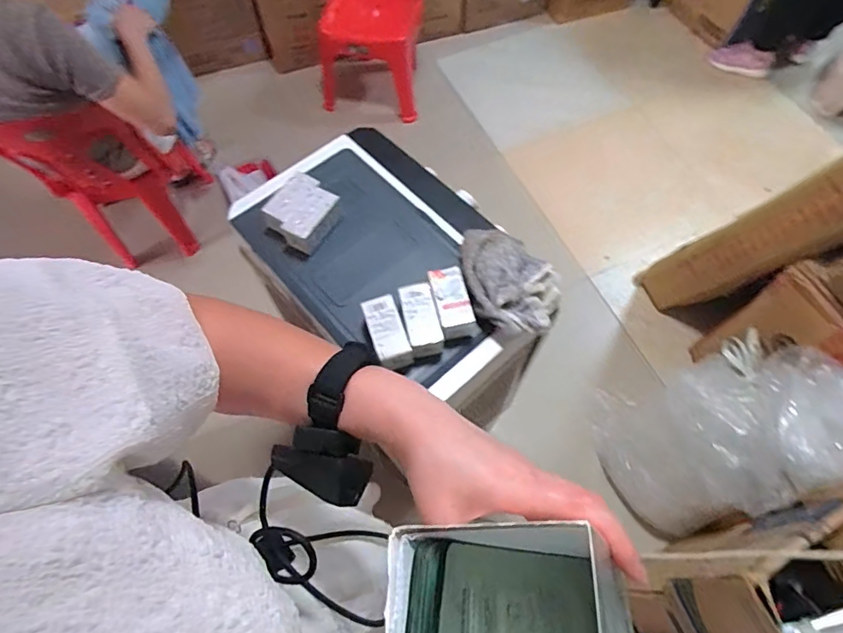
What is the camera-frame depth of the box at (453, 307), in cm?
61.6
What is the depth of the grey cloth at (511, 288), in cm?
62.0
